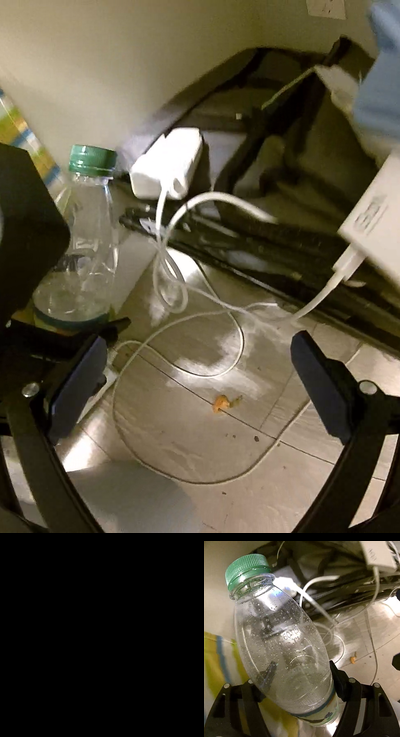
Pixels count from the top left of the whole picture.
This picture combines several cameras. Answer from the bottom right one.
Q1. hey which is further back, the floor near (378, 634) or pixel (260, 697)
A1. The floor near (378, 634).

Q2. What's the length of the vector from the floor near (378, 634) to pixel (328, 632), in metres? Round it.
A2. 0.16 m.

Q3. For this image, determine the depth of pixel (331, 658). Report lengths in metres. Round it.
A3. 0.24 m.

Q4. How far apart, point to point, are pixel (358, 636) and pixel (344, 688), in metres? Round it.
A4. 0.21 m.

Q5. How far is pixel (328, 632) from where the picture was taken, in metres? Round it.
A5. 0.25 m.

Q6. Of pixel (358, 636) and pixel (323, 675), which sits deeper in the scene?
A6. Pixel (358, 636).

Q7. Is pixel (348, 650) nearer to the camera than pixel (344, 688), or the other way round?
A7. Pixel (344, 688).

